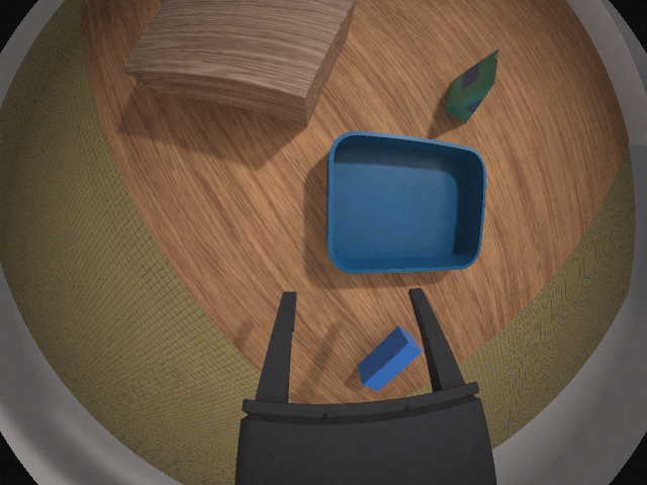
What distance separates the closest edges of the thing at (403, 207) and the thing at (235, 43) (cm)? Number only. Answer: 2.9
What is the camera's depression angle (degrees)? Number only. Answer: 78
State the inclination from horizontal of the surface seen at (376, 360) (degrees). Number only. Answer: 90
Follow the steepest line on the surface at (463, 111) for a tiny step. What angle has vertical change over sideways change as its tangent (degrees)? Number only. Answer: 90
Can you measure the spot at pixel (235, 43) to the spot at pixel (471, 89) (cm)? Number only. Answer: 19.2
